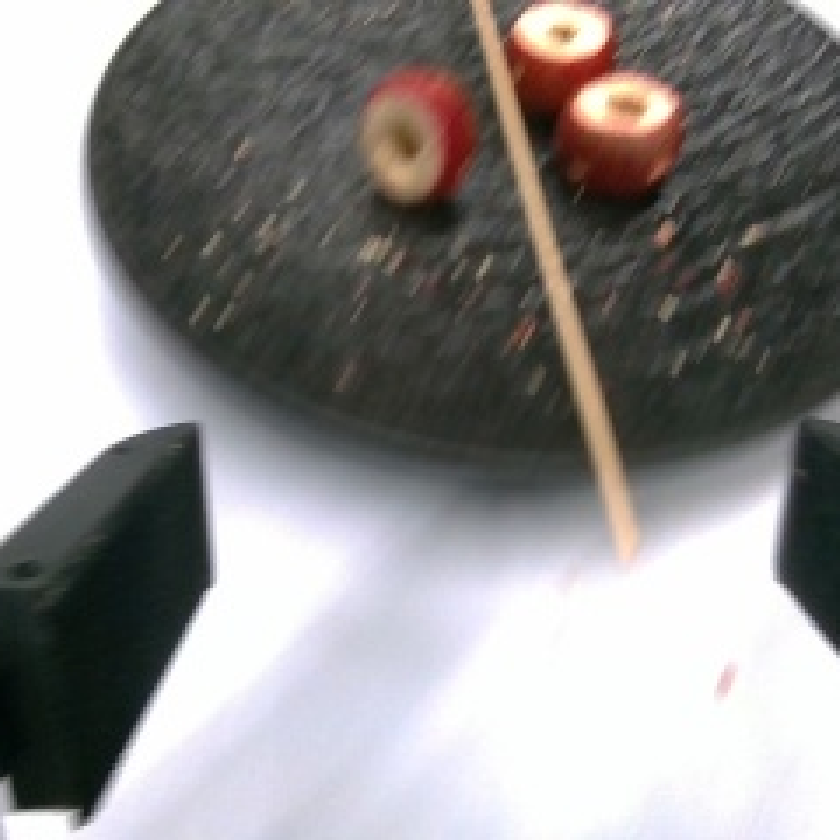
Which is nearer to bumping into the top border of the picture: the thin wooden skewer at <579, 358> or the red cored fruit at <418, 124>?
the red cored fruit
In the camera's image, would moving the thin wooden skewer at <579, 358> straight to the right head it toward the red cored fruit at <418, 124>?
no
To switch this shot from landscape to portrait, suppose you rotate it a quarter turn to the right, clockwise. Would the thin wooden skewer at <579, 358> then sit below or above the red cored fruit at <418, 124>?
below
